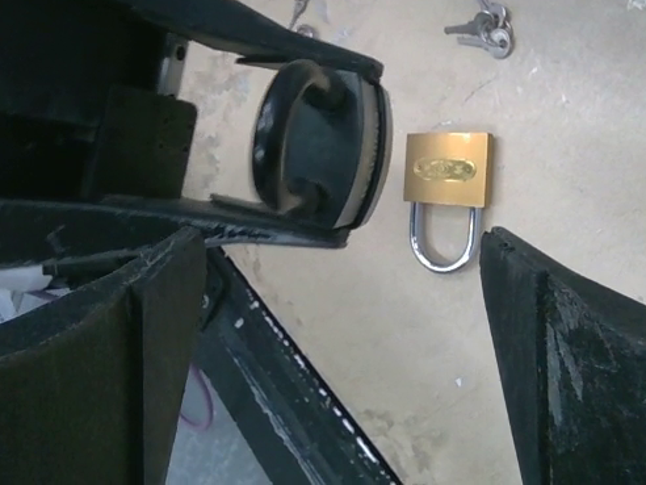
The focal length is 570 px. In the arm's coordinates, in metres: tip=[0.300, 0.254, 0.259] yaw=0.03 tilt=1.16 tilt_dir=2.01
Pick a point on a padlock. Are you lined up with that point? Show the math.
Padlock: pixel (444, 155)
Going straight down, the gripper lands at: (631, 238)
Gap right in the image ≈ -0.114 m
Gap up in the image ≈ 0.057 m
Image right, in the arm's axes = (cos(yaw), sin(yaw)) = (cos(0.03), sin(0.03)) = (1.000, 0.030)
Image up, in the arm's axes = (-sin(yaw), cos(yaw)) = (-0.030, 1.000)
Move = gap right · image right + gap up · image up = -0.114 · (1.000, 0.030) + 0.057 · (-0.030, 1.000) = (-0.116, 0.054) m
Target = tip + move = (0.300, 0.254) + (-0.116, 0.054) = (0.184, 0.308) m
Distance to move = √((-0.116)² + 0.054²) = 0.128 m
Lined up (within 0.02 m)? 0.128 ≥ 0.02, so no
